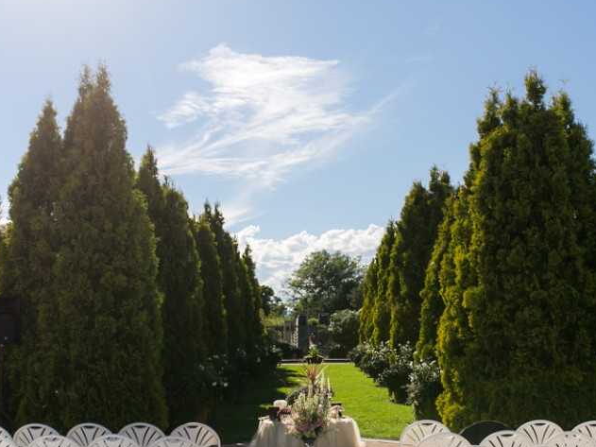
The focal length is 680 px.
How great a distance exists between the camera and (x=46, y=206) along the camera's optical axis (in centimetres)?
982

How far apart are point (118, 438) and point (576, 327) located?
5.78m

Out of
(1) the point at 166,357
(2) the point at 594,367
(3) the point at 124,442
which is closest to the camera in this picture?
(3) the point at 124,442

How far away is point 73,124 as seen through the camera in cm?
1010

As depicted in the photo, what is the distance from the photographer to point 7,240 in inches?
384

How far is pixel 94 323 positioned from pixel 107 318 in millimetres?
186

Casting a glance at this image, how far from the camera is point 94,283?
31.2 ft

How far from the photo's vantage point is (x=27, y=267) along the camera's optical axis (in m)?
9.58

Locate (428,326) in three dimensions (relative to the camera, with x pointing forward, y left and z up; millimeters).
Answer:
(13037, -2516, -1987)

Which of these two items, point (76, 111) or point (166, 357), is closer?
point (76, 111)

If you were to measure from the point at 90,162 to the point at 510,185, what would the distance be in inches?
229

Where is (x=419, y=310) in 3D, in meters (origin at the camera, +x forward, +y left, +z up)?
(16.53, -2.98, -2.13)

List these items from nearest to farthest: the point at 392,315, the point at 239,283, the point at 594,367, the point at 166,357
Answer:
the point at 594,367, the point at 166,357, the point at 392,315, the point at 239,283

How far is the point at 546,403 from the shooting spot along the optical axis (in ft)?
27.5

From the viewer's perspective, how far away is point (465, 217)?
380 inches

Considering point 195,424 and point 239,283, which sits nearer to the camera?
point 195,424

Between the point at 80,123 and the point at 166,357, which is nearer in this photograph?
the point at 80,123

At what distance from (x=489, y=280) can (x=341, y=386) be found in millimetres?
11019

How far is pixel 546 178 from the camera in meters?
8.78

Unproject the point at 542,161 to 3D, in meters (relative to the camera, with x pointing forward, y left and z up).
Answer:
(8.93, -3.23, 0.82)

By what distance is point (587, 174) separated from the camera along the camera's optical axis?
9.00 m

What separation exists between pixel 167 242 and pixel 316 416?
190 inches

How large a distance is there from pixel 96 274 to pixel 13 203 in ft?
5.25
